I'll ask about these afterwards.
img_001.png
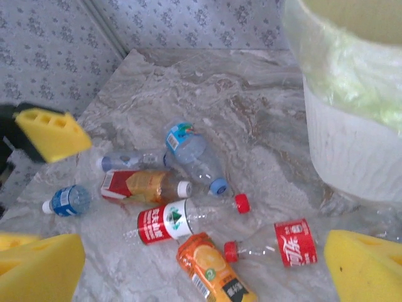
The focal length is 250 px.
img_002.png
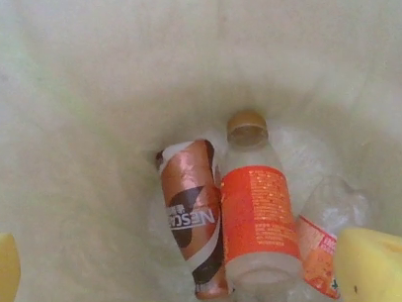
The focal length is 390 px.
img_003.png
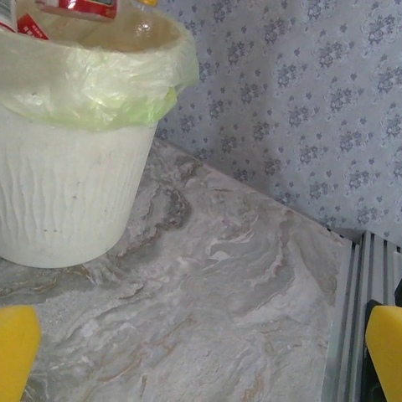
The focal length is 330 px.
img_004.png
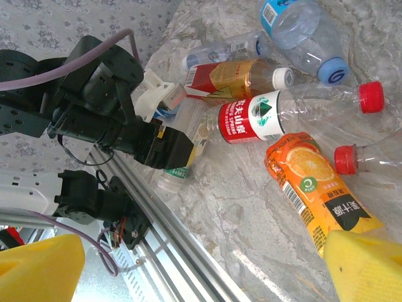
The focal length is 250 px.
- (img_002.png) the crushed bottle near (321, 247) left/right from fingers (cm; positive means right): 12
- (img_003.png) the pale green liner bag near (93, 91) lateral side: left
